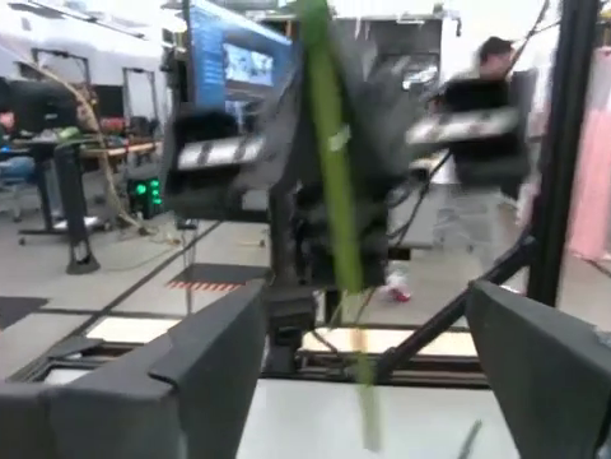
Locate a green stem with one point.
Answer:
[334,191]

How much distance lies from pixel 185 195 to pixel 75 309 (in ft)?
10.113

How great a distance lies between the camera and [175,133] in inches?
8.85

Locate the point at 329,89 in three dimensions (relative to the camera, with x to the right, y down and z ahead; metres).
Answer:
(0.009, -0.053, 0.156)

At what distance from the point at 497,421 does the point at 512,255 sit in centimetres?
22.1

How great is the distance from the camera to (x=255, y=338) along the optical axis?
0.301ft

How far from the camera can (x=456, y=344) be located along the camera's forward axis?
69.6 centimetres

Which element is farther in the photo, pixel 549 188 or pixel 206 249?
pixel 206 249

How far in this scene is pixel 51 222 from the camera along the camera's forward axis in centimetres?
416.3

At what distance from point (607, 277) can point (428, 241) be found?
9.959ft

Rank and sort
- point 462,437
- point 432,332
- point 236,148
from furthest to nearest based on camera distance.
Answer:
point 432,332
point 462,437
point 236,148

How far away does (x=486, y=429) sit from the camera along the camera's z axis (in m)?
0.515

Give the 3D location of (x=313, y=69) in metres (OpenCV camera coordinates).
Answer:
(0.003, -0.058, 0.151)

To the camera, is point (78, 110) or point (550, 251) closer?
point (550, 251)

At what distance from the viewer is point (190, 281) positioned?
3.242m

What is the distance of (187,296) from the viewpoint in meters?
2.911

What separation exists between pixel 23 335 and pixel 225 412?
9.951 ft

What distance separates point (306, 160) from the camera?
18.3 cm
